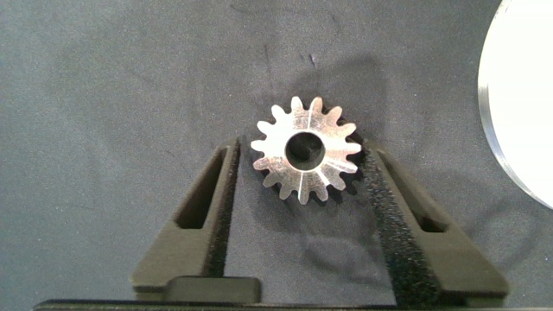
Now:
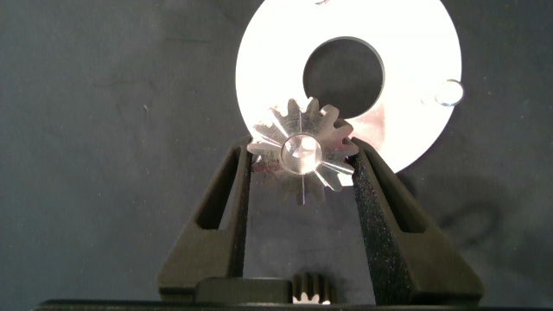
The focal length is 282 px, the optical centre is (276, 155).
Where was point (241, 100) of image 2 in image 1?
[492, 72]
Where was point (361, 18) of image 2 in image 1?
out of view
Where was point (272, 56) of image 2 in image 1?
out of view
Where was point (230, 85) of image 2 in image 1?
[467, 46]
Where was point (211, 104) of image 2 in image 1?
[427, 72]
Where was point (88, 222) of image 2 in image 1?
hidden
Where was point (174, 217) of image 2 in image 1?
[317, 235]
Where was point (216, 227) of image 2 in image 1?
on the gripper
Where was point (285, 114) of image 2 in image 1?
moved
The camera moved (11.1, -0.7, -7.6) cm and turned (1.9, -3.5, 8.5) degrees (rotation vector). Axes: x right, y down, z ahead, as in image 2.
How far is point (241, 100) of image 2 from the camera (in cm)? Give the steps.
Match in image 1: (492, 72)
Lens distortion: small
With the camera's turn undone = (492, 72) rotated by (-1.9, 3.5, -8.5) degrees = (503, 45)
Disparity in x = 503 - 241 = 262 px
Pixels from centre = 503 - 276 = 227 px
Depth = (focal length * move right - pixels from centre * move ahead) / disparity = (282 * 11.1 - 227 * (-7.6)) / 262 = (3130.2 - (-1725.2)) / 262 = 4855.4 / 262 = 18.5 cm
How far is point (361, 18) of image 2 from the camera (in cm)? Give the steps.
Match in image 1: out of view, so can't triangulate
Depth by eye: about 16.8 cm
